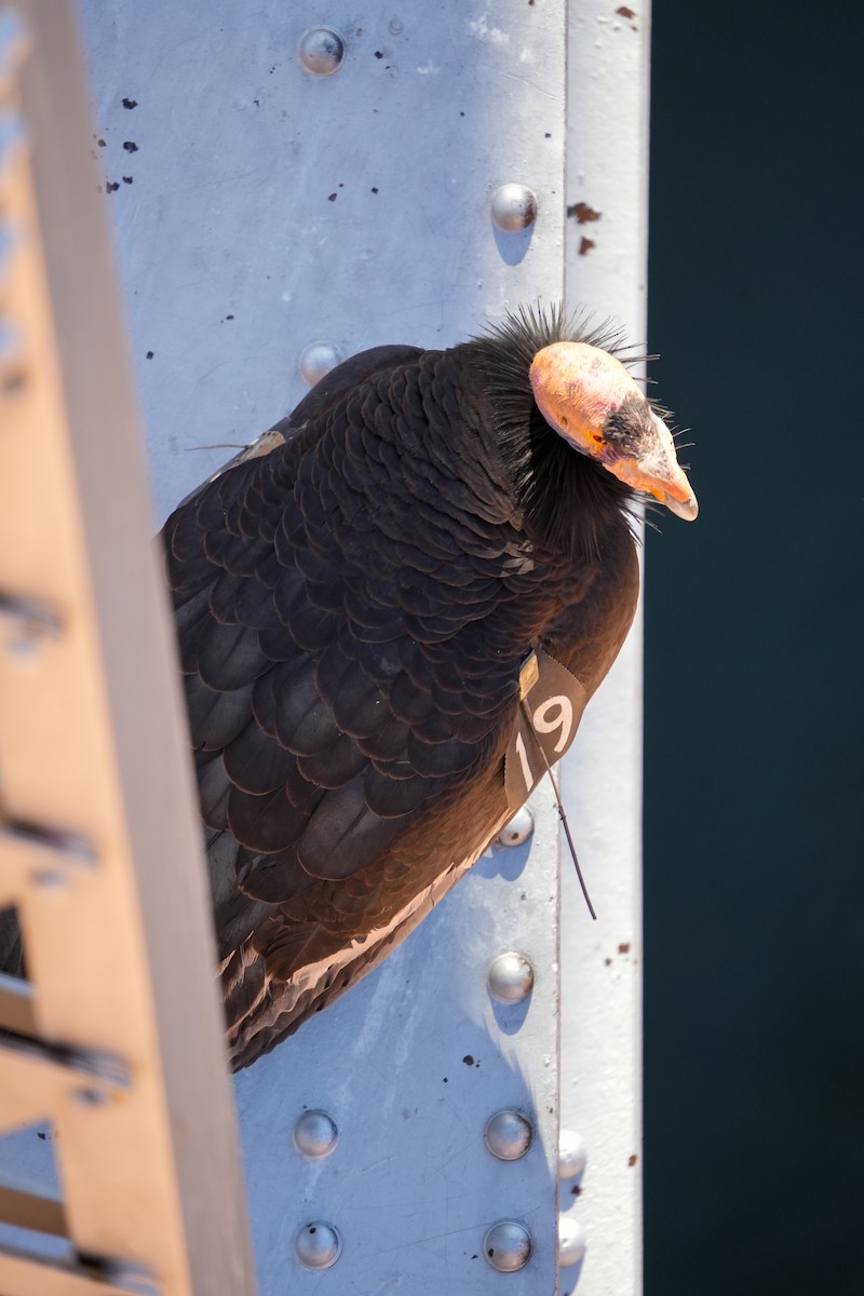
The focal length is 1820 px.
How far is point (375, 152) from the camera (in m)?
1.617
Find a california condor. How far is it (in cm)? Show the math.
Pixel: (396, 636)
Endpoints: (235, 1067), (552, 315)
Apparent size = √((552 - 235)² + (1067 - 315)²) = 816 px
True size ≈ 61.0 cm
Depth = focal length · true size / apparent size = 1820 · 61.0 / 816 = 136.1 cm
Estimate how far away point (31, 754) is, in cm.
75.0
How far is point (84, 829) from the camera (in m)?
0.757
